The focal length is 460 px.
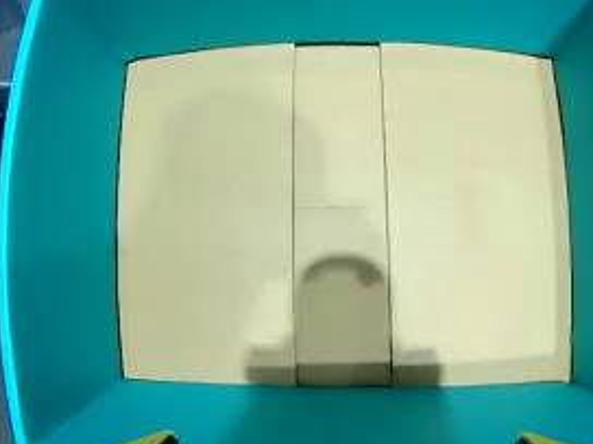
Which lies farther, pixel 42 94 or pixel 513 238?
pixel 513 238

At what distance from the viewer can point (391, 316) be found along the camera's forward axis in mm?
318

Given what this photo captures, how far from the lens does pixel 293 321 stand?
1.072 feet

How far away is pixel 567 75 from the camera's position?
0.300 metres

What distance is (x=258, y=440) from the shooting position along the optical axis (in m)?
0.231

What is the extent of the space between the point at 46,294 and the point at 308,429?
180 millimetres

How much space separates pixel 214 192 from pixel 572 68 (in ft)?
0.941

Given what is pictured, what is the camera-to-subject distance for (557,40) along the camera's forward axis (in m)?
0.301

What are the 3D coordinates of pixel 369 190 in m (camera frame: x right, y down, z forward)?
(0.052, -0.023, 0.330)

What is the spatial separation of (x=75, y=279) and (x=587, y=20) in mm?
397

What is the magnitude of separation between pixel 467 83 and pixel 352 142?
0.103 metres

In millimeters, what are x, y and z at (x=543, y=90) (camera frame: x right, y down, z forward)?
(193, -112, 322)

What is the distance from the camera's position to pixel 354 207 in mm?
330

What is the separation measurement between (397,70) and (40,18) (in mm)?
259

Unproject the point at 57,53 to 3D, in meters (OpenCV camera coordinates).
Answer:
(-0.161, -0.114, 0.263)

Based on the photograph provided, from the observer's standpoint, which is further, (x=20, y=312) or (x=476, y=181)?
(x=476, y=181)

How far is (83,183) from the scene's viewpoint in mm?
308

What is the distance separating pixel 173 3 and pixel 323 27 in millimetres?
112

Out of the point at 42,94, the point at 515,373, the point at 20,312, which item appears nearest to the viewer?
the point at 20,312

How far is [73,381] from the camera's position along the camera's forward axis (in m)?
0.271

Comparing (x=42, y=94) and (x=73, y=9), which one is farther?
(x=73, y=9)

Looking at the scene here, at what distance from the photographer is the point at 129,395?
0.991 feet

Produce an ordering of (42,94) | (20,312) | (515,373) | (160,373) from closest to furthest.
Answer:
(20,312)
(42,94)
(515,373)
(160,373)
